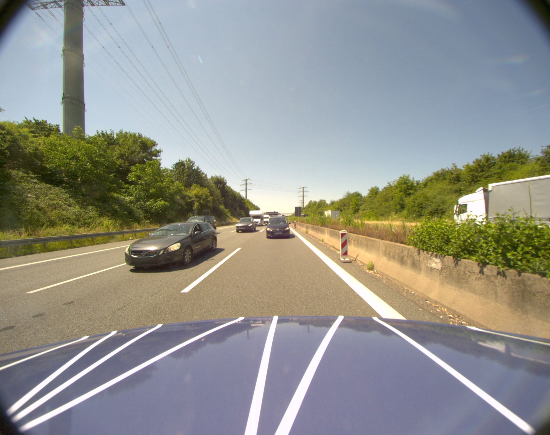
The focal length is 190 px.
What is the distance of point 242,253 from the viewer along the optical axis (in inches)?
363

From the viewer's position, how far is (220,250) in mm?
10096

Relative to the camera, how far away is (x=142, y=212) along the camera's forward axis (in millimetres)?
25466

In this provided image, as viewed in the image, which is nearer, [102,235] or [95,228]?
[102,235]

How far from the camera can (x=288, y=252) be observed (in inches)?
359

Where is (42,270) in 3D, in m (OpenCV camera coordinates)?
(-8.26, 1.80, 6.84)

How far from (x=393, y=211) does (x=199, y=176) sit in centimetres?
4825

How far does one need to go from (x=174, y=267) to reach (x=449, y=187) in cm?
4024

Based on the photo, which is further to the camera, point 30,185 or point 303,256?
point 30,185

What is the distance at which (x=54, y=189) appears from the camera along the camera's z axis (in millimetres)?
17353

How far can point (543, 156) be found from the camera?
65.9 ft

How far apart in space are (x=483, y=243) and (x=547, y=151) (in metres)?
31.4

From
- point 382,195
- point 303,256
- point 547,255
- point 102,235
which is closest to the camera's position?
point 547,255

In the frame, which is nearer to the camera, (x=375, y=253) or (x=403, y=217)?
(x=375, y=253)

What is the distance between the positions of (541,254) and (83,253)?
15.6 meters

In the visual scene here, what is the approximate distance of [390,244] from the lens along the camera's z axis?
550 centimetres

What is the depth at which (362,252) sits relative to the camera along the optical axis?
244 inches

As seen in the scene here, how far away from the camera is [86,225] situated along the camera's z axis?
15883 millimetres

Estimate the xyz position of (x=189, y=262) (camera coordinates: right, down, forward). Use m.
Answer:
(-2.94, 1.45, 6.59)

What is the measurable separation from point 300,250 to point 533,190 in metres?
16.1

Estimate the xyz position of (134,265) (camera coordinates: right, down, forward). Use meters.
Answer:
(-4.13, 1.33, 5.62)

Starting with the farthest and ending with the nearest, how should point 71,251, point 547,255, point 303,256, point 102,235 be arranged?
point 102,235, point 71,251, point 303,256, point 547,255

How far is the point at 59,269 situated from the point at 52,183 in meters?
18.7
